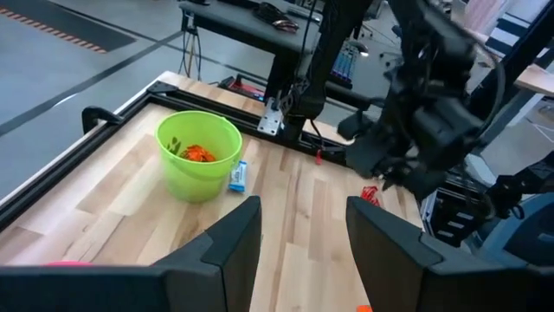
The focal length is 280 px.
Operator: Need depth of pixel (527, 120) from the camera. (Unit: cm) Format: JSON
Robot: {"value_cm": 377.9}
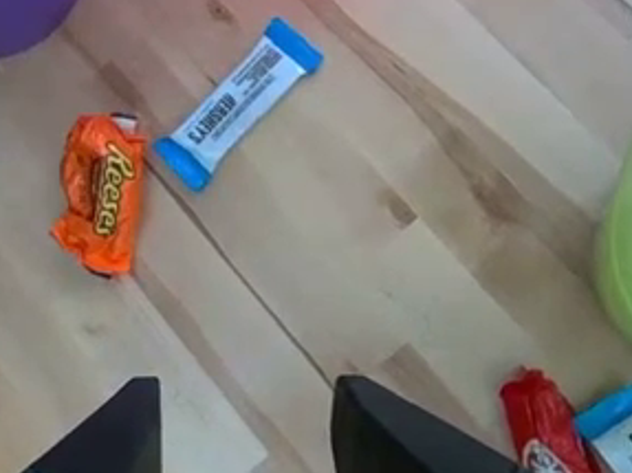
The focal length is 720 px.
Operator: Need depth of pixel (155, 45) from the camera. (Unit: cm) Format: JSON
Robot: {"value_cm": 39.2}
